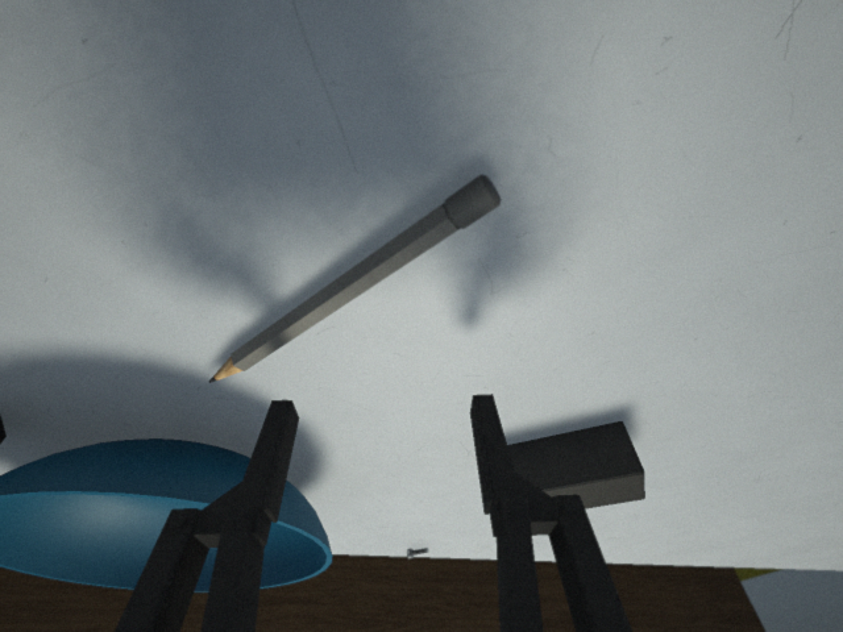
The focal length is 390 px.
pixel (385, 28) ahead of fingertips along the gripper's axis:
2.5 centimeters
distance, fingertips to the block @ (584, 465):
11.8 centimeters
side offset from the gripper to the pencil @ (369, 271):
Left by 0.2 centimeters
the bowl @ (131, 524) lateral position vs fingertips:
Left by 16.8 centimeters
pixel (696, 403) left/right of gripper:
Right
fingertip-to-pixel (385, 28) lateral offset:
Right by 0.6 centimeters
